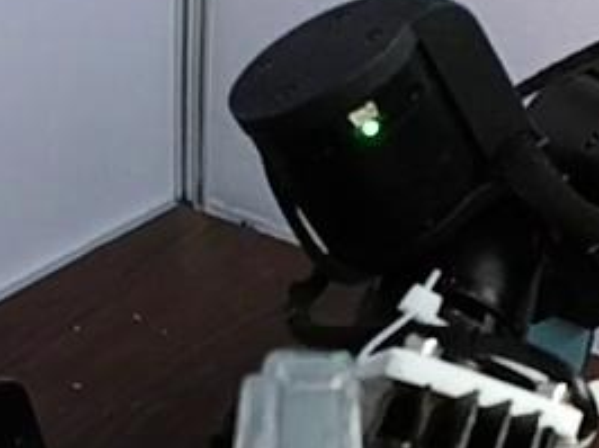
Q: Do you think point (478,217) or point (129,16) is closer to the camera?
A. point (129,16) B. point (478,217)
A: B
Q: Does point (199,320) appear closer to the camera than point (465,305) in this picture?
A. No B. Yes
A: A
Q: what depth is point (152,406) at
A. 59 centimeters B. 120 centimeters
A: A
